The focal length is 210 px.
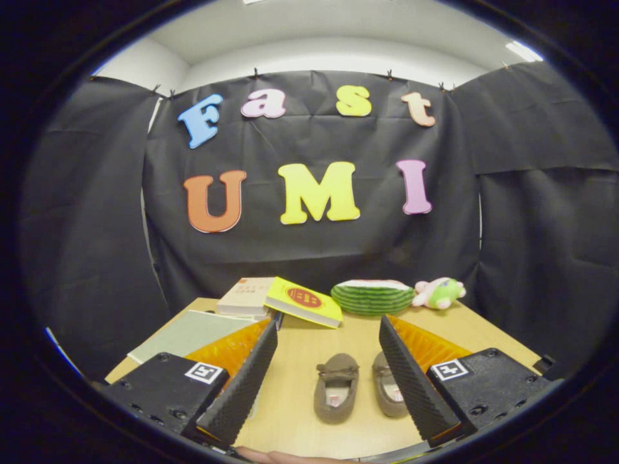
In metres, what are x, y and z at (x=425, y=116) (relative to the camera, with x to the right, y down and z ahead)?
(0.620, -0.749, 0.877)

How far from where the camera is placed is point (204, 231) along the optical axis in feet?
3.049

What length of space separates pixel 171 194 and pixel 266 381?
1028 millimetres

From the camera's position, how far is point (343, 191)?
93.6 cm

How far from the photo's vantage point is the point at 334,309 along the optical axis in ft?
2.279

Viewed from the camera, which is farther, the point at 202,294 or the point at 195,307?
the point at 202,294

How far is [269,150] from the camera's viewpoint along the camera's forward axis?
92.1 centimetres

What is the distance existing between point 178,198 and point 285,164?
0.582m

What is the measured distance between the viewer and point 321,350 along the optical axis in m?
0.512

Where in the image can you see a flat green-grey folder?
(187,334)

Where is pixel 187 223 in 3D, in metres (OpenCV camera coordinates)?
(-0.602, -0.055, 0.923)

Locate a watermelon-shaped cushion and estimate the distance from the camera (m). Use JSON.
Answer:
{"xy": [373, 297], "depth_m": 0.656}

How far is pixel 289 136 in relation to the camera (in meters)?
0.916

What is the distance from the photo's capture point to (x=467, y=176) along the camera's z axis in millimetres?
913

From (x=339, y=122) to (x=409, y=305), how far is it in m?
1.015

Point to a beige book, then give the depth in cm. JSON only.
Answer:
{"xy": [245, 297], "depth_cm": 67.3}

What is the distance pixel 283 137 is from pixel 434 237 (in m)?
0.955

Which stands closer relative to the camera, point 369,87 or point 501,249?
point 501,249

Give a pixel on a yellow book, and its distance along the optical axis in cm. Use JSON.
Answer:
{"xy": [303, 301], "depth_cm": 66.9}

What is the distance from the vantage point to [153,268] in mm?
894

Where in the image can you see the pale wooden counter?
[294,412]

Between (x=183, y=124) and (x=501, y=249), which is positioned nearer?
(x=501, y=249)
